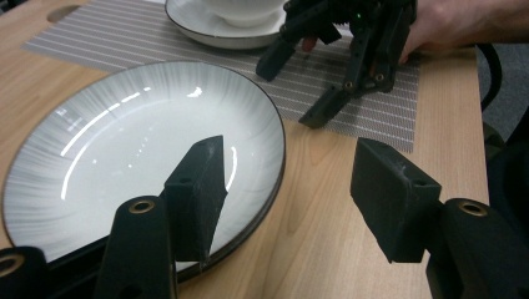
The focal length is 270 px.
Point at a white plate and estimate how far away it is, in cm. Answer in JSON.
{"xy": [101, 152], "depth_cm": 21.1}
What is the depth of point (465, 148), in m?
0.22
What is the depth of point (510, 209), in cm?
22.5
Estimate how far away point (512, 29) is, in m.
0.24
